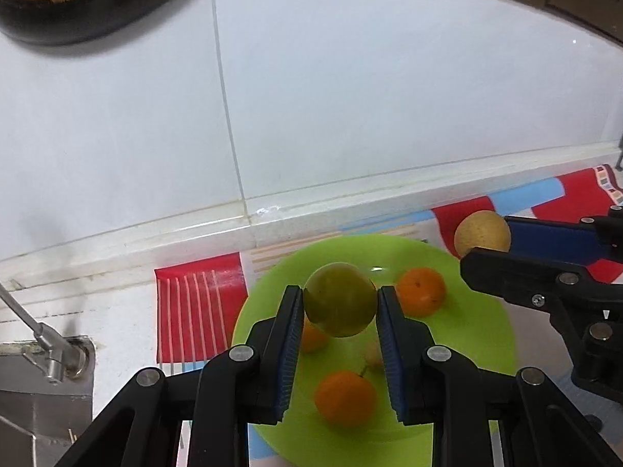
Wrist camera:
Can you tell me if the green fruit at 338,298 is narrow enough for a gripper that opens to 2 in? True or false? true
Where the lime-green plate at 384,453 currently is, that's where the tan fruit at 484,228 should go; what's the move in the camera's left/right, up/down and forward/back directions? 1.2 in to the left; 5.7 in down; 1.5 in forward
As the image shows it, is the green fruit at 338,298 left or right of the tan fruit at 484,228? left
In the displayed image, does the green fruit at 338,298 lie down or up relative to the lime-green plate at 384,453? up
